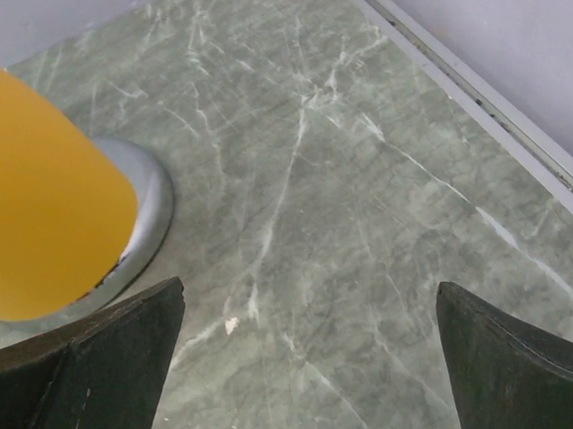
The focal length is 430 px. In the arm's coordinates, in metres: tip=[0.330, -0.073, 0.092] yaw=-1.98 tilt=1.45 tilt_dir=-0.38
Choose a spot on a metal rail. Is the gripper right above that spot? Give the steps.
Metal rail: pixel (572, 179)
Spot straight below the gripper: (349, 362)
Error right in the picture ≈ 0.139 m
Error up in the picture ≈ 0.108 m
Picture right, in the arm's axes = (cos(yaw), sin(yaw)) = (cos(-1.98), sin(-1.98)) = (-0.398, -0.917)
Picture up, in the arm's axes = (-sin(yaw), cos(yaw)) = (0.917, -0.398)
Move = error right * picture right + error up * picture up = 0.139 * (-0.398, -0.917) + 0.108 * (0.917, -0.398) = (0.044, -0.170) m
Goal = tip + move = (0.330, -0.073) + (0.044, -0.170) = (0.374, -0.243) m
Distance to move = sqrt(0.044^2 + (-0.170)^2) = 0.176 m
Lined up (within 0.02 m)? 0.176 >= 0.02, so no
